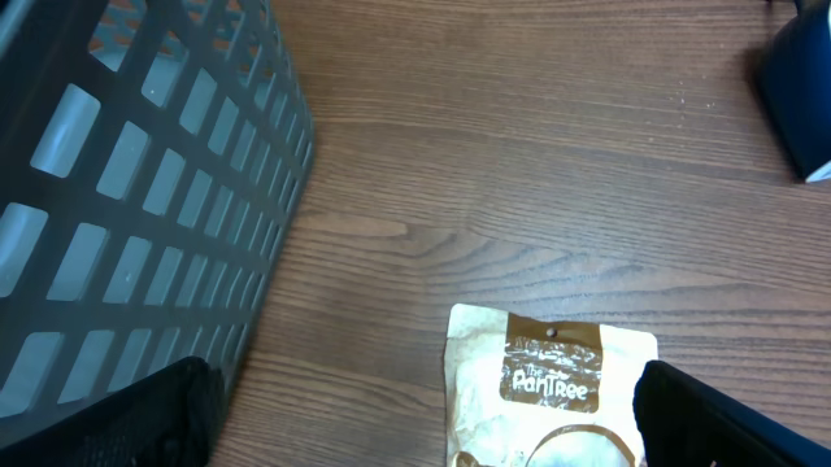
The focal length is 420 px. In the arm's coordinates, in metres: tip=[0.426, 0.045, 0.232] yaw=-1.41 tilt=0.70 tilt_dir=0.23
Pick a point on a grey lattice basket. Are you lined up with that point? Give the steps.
Grey lattice basket: at (157, 127)
Where the gripper would land, going straight down: (434, 352)
Error right in the image ~ -0.103 m
Error up in the image ~ 0.090 m
Image right, in the arm's axes = (cos(yaw), sin(yaw)) = (cos(-1.41), sin(-1.41)) = (0.160, -0.987)
Image up, in the arm's axes = (-sin(yaw), cos(yaw)) = (0.987, 0.160)
Move = error right * image right + error up * image up = -0.103 * (0.160, -0.987) + 0.090 * (0.987, 0.160) = (0.072, 0.116) m
New position = tip + move = (0.426, 0.045) + (0.072, 0.116) = (0.498, 0.161) m
Distance to move = sqrt(0.072**2 + 0.116**2) = 0.137 m
Lined up (within 0.02 m)? 0.137 >= 0.02, so no
